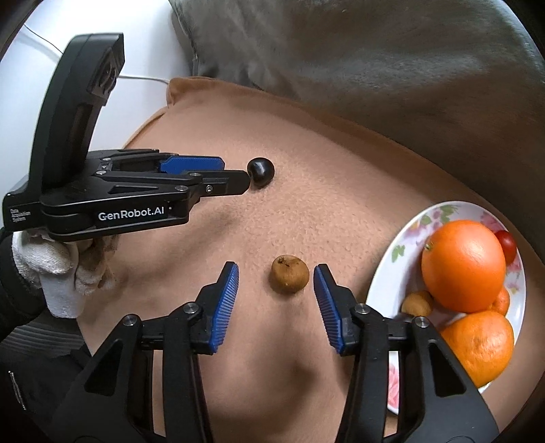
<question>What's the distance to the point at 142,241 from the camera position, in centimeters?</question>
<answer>Roughly 21.5 centimeters</answer>
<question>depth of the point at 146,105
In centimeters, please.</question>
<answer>Roughly 28.7 centimeters</answer>
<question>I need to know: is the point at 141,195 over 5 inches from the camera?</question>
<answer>No</answer>
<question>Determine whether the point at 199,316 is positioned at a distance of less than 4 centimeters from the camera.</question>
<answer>No</answer>
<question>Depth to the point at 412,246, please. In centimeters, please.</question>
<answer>Roughly 13.1 centimeters</answer>
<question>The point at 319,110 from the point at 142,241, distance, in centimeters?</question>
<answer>Roughly 25.5 centimeters</answer>
